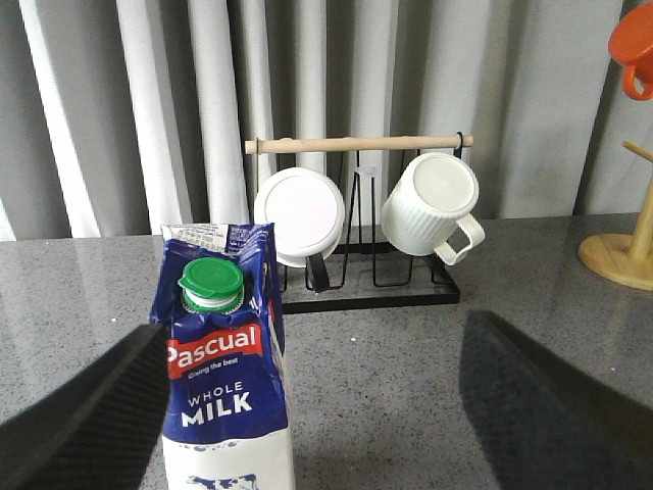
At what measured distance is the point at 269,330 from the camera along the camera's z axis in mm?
250

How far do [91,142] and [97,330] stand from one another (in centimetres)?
25.9

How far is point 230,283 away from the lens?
25.4cm

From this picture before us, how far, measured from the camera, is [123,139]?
68.4 centimetres

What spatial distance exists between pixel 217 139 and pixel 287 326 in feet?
0.894

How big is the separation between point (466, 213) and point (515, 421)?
0.407 meters

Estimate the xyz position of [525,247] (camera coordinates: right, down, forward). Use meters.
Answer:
(0.272, 0.031, 0.691)

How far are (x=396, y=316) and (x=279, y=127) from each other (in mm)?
302

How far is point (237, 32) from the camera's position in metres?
0.610

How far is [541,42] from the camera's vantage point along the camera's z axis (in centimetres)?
65.5

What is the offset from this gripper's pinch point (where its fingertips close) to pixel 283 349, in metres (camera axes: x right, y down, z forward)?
(-0.025, 0.039, 0.175)

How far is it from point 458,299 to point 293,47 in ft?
1.196

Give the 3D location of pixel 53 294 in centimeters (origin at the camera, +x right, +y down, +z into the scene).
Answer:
(-31.1, 8.0, 57.9)

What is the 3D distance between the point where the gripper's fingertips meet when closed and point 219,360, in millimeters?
154

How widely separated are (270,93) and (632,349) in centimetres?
49.4

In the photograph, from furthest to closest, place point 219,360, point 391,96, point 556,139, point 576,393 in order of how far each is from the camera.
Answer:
point 556,139 > point 391,96 > point 219,360 > point 576,393

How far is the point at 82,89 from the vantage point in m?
0.626

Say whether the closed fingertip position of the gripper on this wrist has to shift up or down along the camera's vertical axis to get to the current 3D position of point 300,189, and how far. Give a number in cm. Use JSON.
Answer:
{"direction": "up", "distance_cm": 6.6}

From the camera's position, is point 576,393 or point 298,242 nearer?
point 576,393

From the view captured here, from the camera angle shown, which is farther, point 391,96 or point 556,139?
point 556,139

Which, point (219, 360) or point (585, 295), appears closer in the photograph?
point (219, 360)

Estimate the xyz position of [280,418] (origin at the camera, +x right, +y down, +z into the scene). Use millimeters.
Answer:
(-25, 104, 271)

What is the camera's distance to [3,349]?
19.43 inches

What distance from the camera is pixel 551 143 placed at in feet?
2.342

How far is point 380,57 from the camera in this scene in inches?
24.70

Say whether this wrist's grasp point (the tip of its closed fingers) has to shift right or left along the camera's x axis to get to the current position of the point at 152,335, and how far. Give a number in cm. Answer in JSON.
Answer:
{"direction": "left", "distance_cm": 3.5}

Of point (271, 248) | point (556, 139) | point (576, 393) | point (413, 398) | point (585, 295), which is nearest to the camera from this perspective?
point (576, 393)
